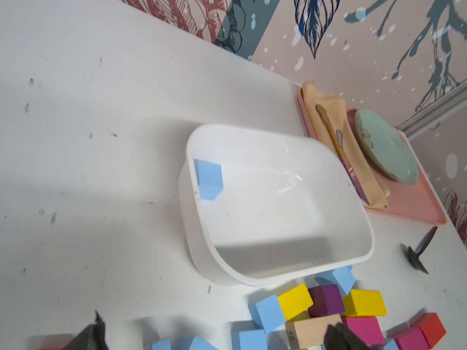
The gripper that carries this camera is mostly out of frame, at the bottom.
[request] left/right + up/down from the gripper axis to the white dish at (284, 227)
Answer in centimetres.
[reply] Right 9.7 cm, down 9.9 cm.
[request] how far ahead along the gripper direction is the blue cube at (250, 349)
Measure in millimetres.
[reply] 80 mm.
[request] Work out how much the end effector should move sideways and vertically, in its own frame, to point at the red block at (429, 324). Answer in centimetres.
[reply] Right 32.1 cm, down 23.5 cm.
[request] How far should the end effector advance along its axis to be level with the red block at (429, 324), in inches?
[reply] 7.1 in.
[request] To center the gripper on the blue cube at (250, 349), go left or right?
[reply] Right.
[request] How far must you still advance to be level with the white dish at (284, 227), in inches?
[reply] 8.6 in.
